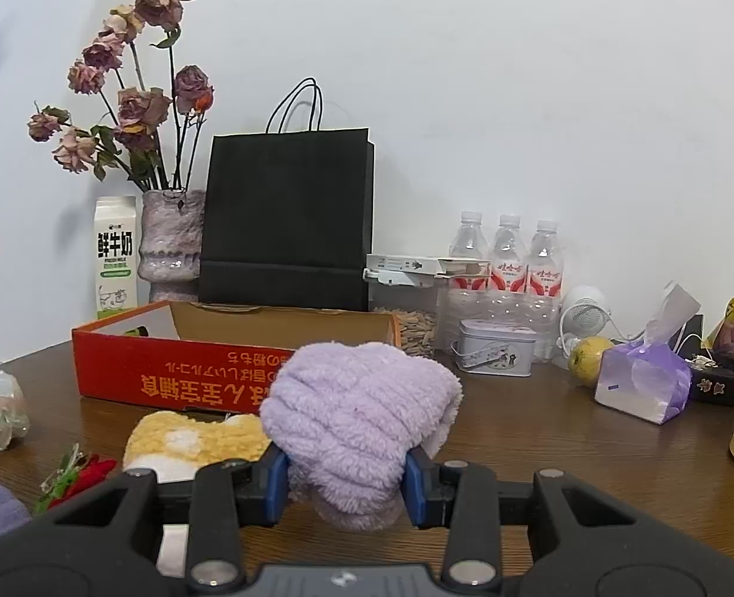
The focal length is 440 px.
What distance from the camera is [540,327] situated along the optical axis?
0.658m

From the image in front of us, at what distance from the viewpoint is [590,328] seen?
2.069 feet

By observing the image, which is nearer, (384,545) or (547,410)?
(384,545)

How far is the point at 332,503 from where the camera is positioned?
118mm

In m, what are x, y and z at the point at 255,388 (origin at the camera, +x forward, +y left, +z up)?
(0.374, 0.099, -0.079)

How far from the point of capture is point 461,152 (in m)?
0.698

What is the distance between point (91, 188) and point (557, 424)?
37.45 inches

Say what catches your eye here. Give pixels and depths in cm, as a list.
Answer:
- milk carton (114, 254): 62.5 cm
- black paper bag (288, 222): 63.0 cm
- wooden table (551, 446): 36.2 cm
- rolled purple fluffy towel (362, 411): 12.5 cm
- lemon (589, 361): 52.4 cm
- tin (495, 355): 58.6 cm

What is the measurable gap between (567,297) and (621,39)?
1.730 feet

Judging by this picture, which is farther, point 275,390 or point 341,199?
point 341,199

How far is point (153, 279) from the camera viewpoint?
0.652m

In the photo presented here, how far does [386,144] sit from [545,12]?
415 mm

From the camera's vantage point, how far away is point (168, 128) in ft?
2.302

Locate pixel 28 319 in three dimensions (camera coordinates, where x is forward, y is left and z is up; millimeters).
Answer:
(853, 841, -31)

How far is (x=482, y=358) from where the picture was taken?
58.7cm

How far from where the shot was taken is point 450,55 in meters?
0.678

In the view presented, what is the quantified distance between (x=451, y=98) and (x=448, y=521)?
2.381 ft
